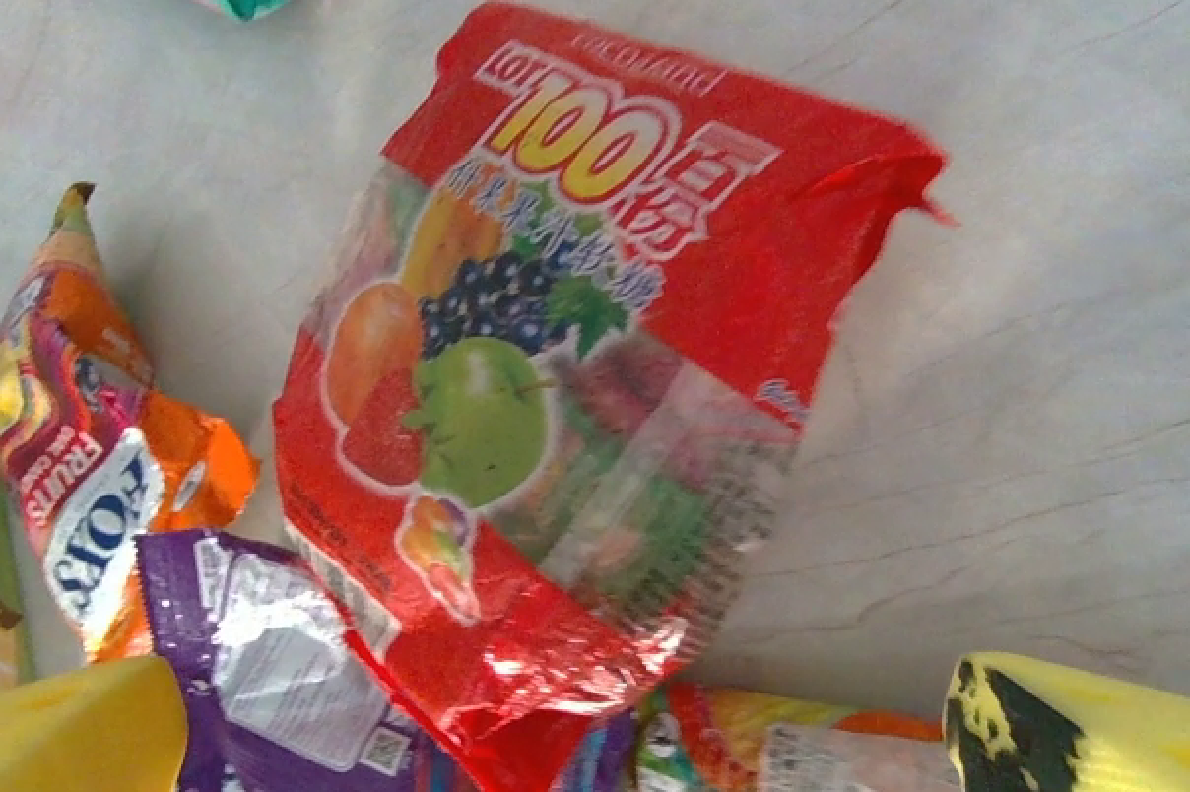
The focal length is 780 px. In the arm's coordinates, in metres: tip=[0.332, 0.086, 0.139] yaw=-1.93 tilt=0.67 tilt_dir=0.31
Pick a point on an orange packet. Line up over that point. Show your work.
Orange packet: at (107, 462)
Spot straight below the gripper: (691, 609)
Error right in the picture ≈ -0.230 m
Error up in the picture ≈ 0.025 m
Picture right, in the arm's axes = (cos(yaw), sin(yaw)) = (cos(-1.93), sin(-1.93)) = (-0.352, -0.936)
Picture up, in the arm's axes = (-sin(yaw), cos(yaw)) = (0.936, -0.352)
Move = error right · picture right + error up · picture up = -0.230 · (-0.352, -0.936) + 0.025 · (0.936, -0.352) = (0.104, 0.206) m
Target = tip + move = (0.332, 0.086) + (0.104, 0.206) = (0.436, 0.292) m
Distance to move = √(0.104² + 0.206²) = 0.231 m
Lined up already (within 0.02 m)? 0.231 ≥ 0.02, so no
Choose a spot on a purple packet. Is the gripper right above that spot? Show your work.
Purple packet: at (298, 745)
Spot straight below the gripper: (691, 609)
Error right in the picture ≈ -0.137 m
Error up in the picture ≈ -0.062 m
Picture right, in the arm's axes = (cos(yaw), sin(yaw)) = (cos(-1.93), sin(-1.93)) = (-0.352, -0.936)
Picture up, in the arm's axes = (-sin(yaw), cos(yaw)) = (0.936, -0.352)
Move = error right · picture right + error up · picture up = -0.137 · (-0.352, -0.936) + (-0.062) · (0.936, -0.352) = (-0.010, 0.150) m
Target = tip + move = (0.332, 0.086) + (-0.010, 0.150) = (0.322, 0.236) m
Distance to move = √((-0.010)² + 0.150²) = 0.150 m
Lined up (within 0.02 m)? 0.150 ≥ 0.02, so no
